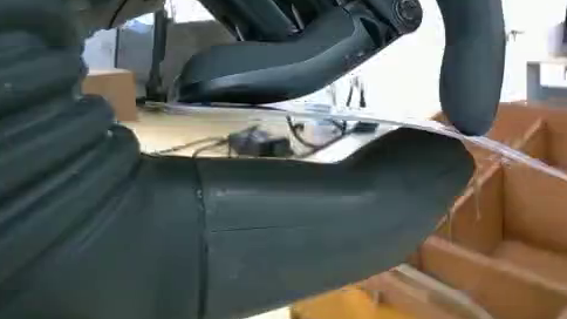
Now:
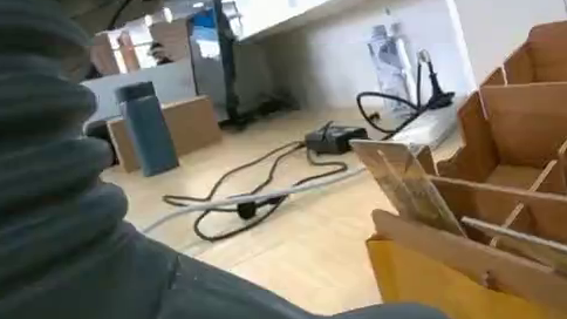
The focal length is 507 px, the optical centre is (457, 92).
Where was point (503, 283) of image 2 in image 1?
[389, 301]
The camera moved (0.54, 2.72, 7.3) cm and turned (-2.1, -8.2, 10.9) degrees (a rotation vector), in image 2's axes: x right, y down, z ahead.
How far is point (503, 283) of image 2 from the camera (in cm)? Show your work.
Match in image 1: (389, 301)
Lens distortion: small
Corrected for the turn = (389, 301) rotated by (2.1, 8.2, -10.9) degrees = (500, 281)
Shift in x = 500 - 503 = -3 px, too small to triangulate
Estimated depth ≈ 18.9 cm
